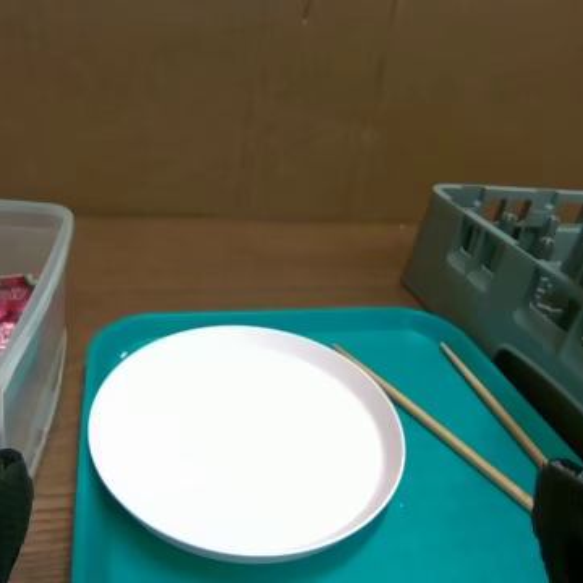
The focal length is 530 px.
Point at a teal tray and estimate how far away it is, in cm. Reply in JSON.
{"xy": [451, 533], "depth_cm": 29.1}
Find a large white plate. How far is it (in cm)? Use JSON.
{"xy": [248, 444], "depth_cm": 32.1}
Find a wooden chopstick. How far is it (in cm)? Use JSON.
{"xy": [436, 428], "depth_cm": 35.7}
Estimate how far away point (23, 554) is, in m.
0.25
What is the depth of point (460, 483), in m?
0.32
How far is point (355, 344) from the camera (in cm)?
43.8
